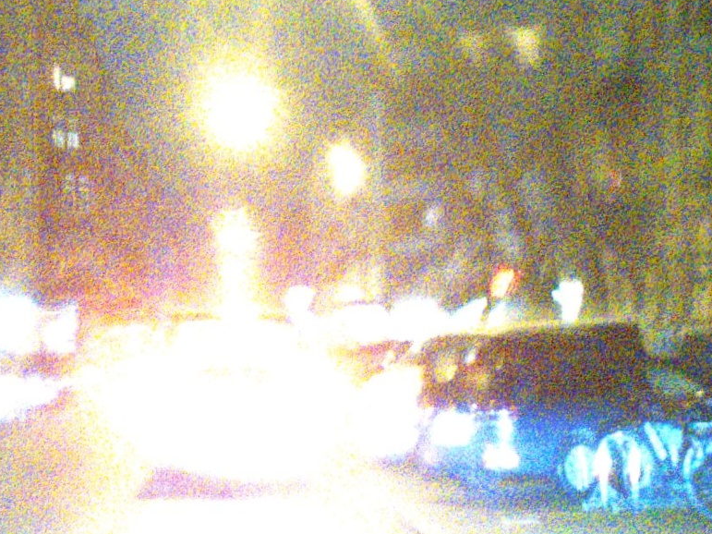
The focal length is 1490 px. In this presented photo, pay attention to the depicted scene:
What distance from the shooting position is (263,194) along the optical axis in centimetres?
5093

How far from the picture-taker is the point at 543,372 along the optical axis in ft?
48.4

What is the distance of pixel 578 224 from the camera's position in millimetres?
38478

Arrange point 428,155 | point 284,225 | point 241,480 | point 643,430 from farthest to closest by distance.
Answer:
1. point 428,155
2. point 284,225
3. point 241,480
4. point 643,430

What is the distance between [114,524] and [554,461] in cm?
431

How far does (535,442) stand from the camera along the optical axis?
14610 mm

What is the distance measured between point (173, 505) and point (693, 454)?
18.2 feet

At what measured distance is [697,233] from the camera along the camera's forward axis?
38945 mm

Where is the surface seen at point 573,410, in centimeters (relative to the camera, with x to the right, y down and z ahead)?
(214, 136, 1488)

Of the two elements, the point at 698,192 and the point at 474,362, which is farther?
the point at 698,192

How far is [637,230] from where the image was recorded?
42.8 m

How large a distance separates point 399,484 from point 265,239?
33930mm

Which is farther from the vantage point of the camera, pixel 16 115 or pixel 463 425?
pixel 16 115

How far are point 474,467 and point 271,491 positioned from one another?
228 cm

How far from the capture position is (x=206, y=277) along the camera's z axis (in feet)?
167

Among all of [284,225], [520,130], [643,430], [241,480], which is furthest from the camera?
[284,225]

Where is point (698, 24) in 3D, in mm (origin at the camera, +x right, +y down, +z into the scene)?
(8665, -5840, 38902)

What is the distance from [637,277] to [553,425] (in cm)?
3072

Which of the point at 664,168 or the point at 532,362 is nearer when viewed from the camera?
the point at 532,362

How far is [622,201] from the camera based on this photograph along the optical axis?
44.9 metres

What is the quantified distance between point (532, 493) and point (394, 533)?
2.96 m

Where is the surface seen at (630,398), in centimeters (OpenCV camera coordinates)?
(254, 117, 1401)

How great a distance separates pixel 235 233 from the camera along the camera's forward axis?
5074cm
